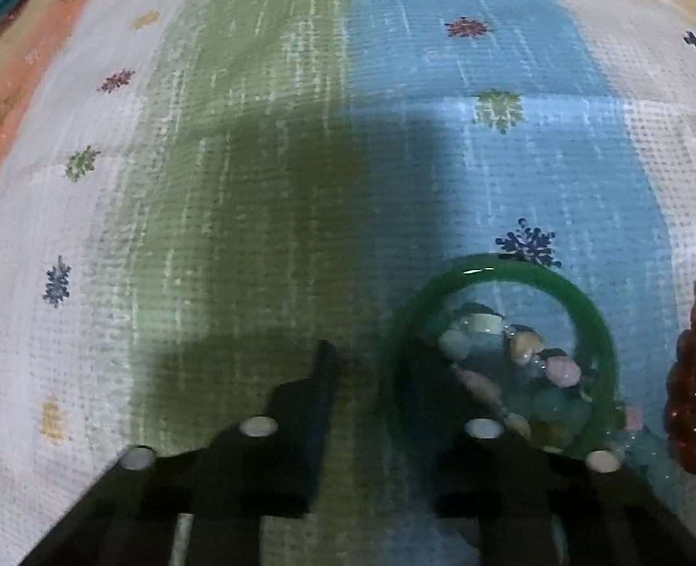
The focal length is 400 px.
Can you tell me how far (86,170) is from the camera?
0.505 feet

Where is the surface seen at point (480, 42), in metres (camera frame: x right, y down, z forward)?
(0.059, -0.108, 0.149)

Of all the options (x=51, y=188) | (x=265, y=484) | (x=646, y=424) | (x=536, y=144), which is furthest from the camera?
(x=51, y=188)

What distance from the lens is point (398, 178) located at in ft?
0.45

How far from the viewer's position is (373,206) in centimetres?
13.4

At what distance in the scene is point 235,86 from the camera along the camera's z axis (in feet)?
0.52

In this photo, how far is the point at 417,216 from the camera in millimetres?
131

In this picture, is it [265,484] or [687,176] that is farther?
[687,176]

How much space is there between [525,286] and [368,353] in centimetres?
5.5

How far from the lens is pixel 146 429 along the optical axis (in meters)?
0.12

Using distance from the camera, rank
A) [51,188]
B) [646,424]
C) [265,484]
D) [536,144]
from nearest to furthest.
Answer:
[265,484] → [646,424] → [536,144] → [51,188]

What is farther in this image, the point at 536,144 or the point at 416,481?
the point at 536,144

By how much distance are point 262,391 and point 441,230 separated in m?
0.08

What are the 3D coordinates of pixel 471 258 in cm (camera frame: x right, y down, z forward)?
(4.0, -0.8, 12.5)

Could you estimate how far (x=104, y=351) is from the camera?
12.7 centimetres

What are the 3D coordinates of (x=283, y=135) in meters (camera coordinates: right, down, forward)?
(-0.026, -0.057, 0.146)

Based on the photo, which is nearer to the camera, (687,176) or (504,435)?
(504,435)

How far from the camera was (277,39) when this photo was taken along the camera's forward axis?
0.16 metres

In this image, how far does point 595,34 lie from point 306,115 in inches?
6.01

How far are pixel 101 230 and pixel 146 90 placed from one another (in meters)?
0.08

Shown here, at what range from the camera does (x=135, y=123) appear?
0.16 meters

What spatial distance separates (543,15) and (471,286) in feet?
0.49

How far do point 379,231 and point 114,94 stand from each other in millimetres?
164
